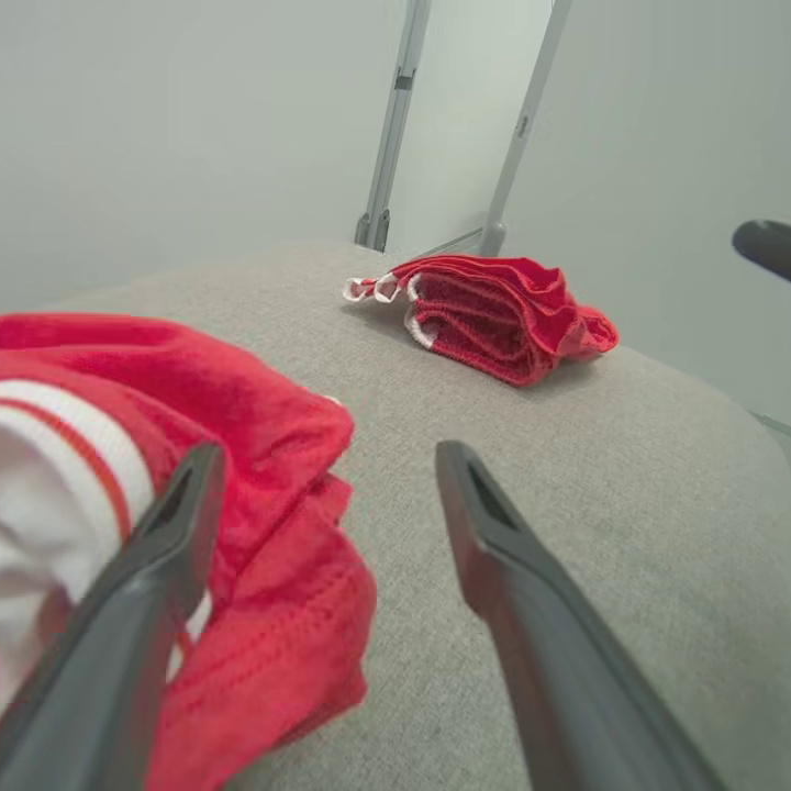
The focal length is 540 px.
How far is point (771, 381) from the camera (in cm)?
108.5
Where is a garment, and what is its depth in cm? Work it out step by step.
Pixel: (496, 314)
Edges: (461, 360), (504, 259)
Span in the image = √((504 − 461)² + (360 − 259)²) = 110 px
Physical span ≈ 7.4 cm
Depth = focal length × physical span / span in the image = 540 × 7.4 / 110 = 36.3 cm
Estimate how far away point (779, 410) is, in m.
1.104
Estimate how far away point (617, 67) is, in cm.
95.9
